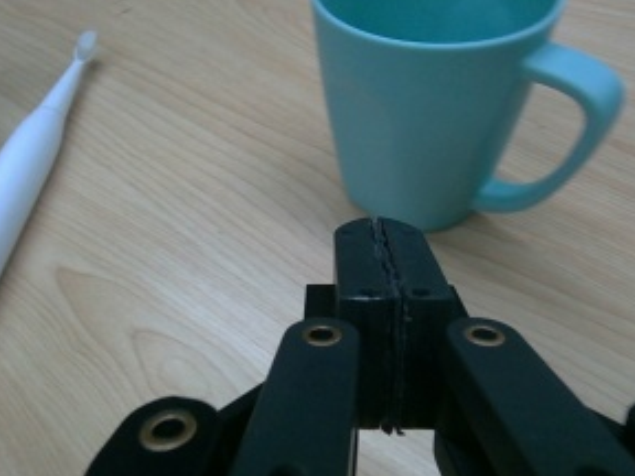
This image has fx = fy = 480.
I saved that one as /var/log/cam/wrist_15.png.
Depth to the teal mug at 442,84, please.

0.15 m

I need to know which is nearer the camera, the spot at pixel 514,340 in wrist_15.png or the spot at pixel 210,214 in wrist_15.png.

the spot at pixel 514,340 in wrist_15.png

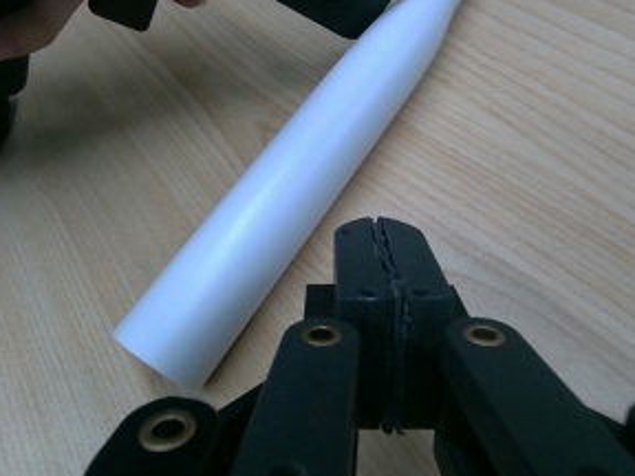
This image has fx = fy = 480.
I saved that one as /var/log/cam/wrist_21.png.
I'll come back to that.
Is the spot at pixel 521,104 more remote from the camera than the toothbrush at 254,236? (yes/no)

yes

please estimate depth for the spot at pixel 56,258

0.16 m

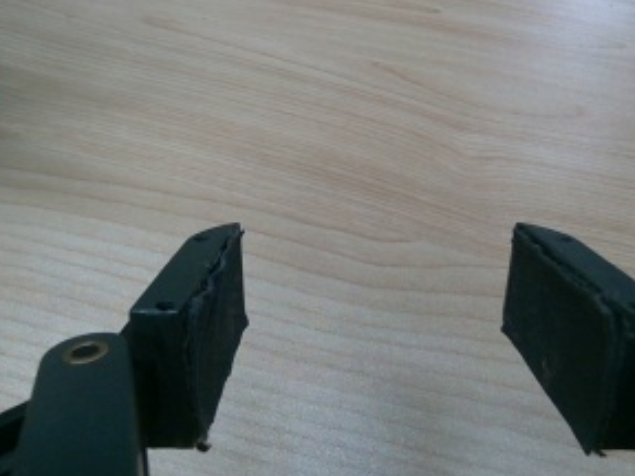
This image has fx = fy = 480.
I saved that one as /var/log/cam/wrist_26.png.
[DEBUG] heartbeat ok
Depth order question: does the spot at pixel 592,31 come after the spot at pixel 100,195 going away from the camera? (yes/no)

yes

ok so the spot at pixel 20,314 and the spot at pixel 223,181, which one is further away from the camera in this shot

the spot at pixel 223,181

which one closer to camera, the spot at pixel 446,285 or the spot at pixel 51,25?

the spot at pixel 446,285

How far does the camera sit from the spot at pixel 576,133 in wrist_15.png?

0.25 m

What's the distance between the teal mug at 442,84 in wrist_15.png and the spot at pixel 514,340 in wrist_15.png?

0.10 m

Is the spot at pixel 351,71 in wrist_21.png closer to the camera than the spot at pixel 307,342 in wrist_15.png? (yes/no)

no

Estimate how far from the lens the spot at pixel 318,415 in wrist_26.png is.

0.13 m

